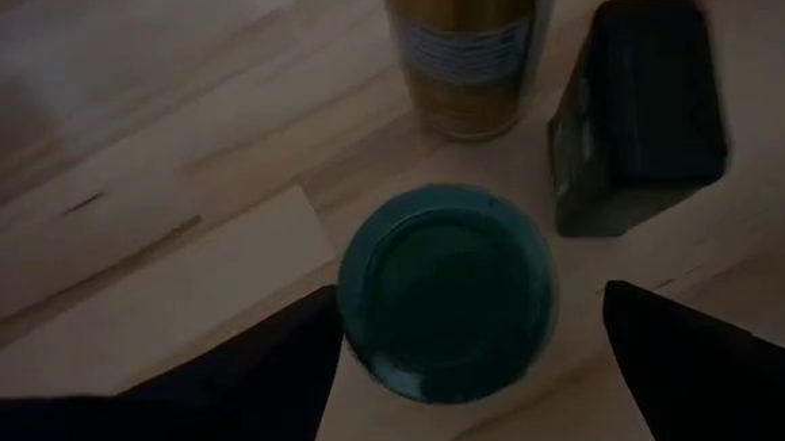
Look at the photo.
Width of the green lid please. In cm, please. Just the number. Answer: 4.5
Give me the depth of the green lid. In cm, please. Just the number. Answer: 9.1
